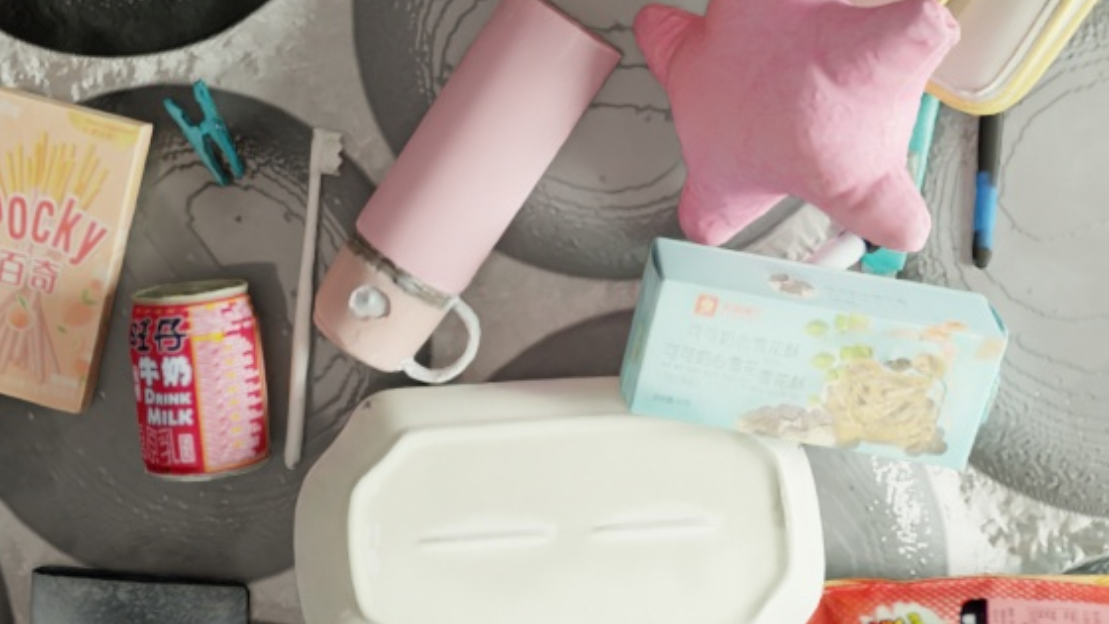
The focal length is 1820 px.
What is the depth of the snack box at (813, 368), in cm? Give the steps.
Edges: (632, 321), (997, 387)
Real span across the line of sight ≈ 18.0 cm
Span in pixels = √((997 − 632)² + (387 − 321)²) = 371 px
Distance = focal length × real span / span in pixels = 1820 × 18.0 / 371 = 88.3 cm
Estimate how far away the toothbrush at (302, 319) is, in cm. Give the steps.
Edges: (328, 130), (294, 467)
Real span across the line of sight ≈ 17.6 cm
Span in pixels = √((328 − 294)² + (467 − 130)²) = 339 px
Distance = focal length × real span / span in pixels = 1820 × 17.6 / 339 = 94.5 cm
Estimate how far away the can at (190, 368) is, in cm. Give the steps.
Edges: (198, 280), (198, 481)
Real span across the line of sight ≈ 10.3 cm
Span in pixels = 481 − 280 = 201 px
Distance = focal length × real span / span in pixels = 1820 × 10.3 / 201 = 93.3 cm
